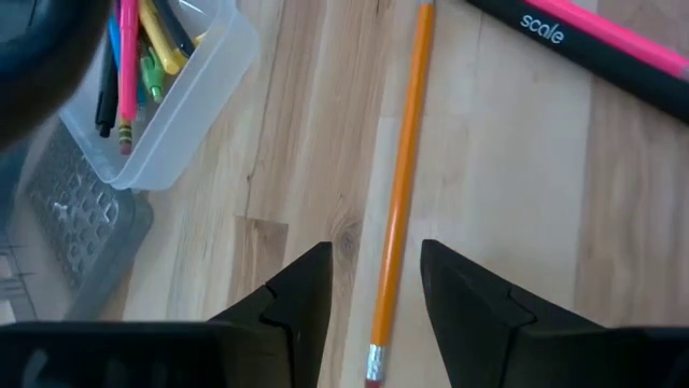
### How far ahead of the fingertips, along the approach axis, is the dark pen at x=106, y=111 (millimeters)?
155

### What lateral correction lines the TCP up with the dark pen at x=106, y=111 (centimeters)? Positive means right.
-18.2

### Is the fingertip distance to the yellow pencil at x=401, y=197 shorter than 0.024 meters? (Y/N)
N

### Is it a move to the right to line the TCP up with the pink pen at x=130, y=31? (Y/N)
N

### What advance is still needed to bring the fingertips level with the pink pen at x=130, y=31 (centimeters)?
17.7

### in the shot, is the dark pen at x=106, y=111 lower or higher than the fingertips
higher

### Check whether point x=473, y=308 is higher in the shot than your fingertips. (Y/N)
N

